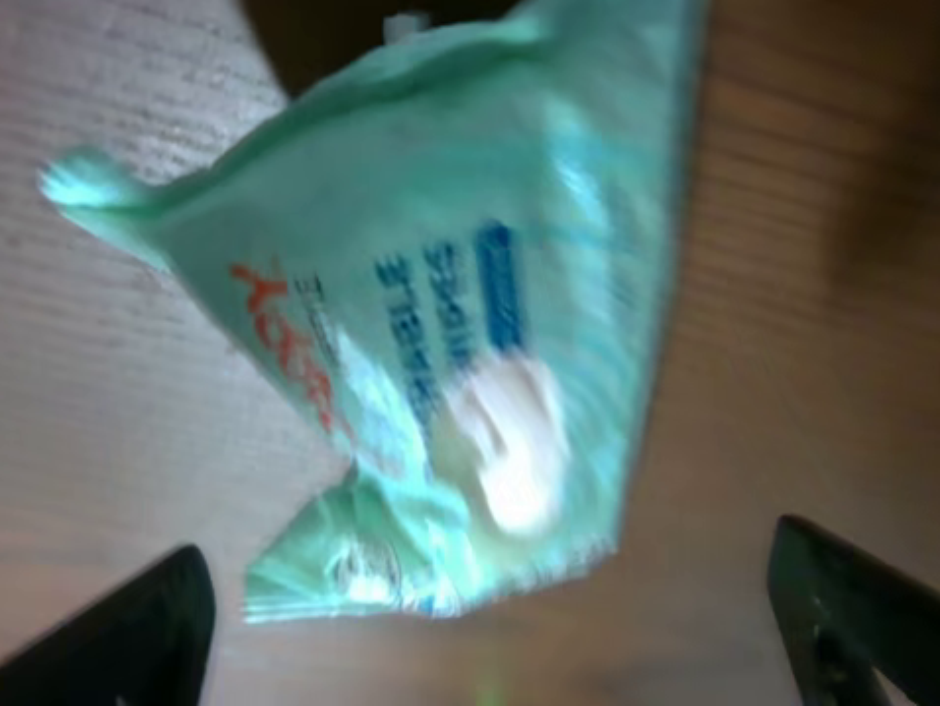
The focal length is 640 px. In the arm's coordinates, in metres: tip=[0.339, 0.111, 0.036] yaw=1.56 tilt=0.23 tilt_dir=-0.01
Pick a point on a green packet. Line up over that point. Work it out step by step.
Green packet: pixel (435, 335)
Going straight down, the gripper lands at: (469, 533)
Error right in the picture ~ -0.003 m
Error up in the picture ~ 0.041 m
Picture right, in the arm's axes = (cos(yaw), sin(yaw)) = (cos(1.56), sin(1.56)) = (0.011, 1.000)
Picture up, in the arm's axes = (-sin(yaw), cos(yaw)) = (-1.000, 0.011)
Move = error right * picture right + error up * picture up = -0.003 * (0.011, 1.000) + 0.041 * (-1.000, 0.011) = (-0.041, -0.003) m
Goal = tip + move = (0.339, 0.111) + (-0.041, -0.003) = (0.298, 0.108) m
Distance to move = sqrt((-0.041)**2 + (-0.003)**2) = 0.041 m
Already lined up (within 0.02 m)? 0.041 >= 0.02, so no
